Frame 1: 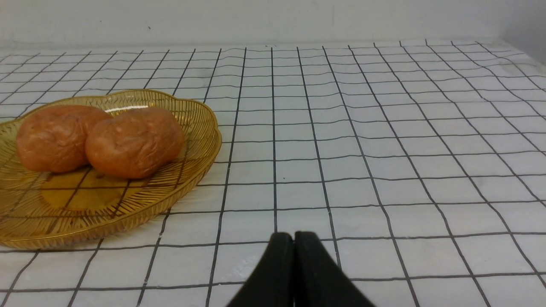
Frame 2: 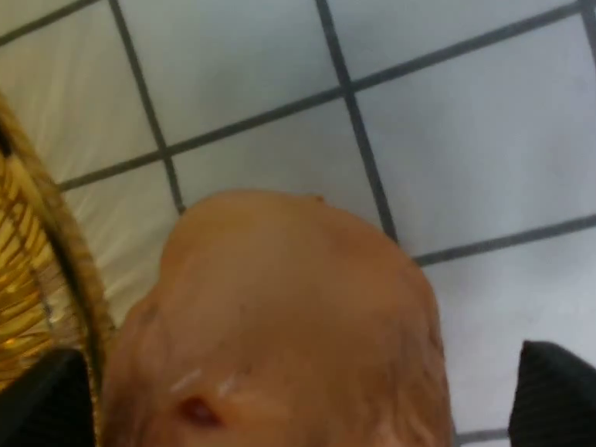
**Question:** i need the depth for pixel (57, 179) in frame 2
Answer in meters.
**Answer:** It's roughly 0.174 m from the lens.

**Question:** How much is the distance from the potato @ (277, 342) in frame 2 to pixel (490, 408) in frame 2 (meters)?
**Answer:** 0.067 m

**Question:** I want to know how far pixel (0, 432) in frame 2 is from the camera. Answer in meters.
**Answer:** Depth: 0.087 m.

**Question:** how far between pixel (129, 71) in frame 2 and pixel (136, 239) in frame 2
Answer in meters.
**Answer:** The distance is about 0.041 m.

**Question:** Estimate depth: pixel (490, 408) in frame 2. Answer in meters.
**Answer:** Approximately 0.150 m.

